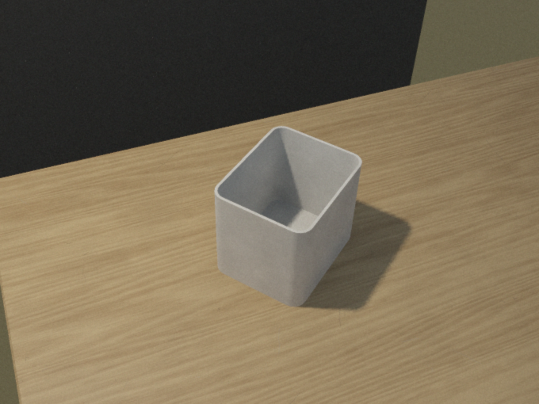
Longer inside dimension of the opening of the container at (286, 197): 114 mm
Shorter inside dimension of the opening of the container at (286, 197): 92 mm
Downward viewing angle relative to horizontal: 45°
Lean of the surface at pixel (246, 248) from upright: 0°
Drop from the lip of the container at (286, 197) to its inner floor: 100 mm
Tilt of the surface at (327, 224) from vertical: 0°
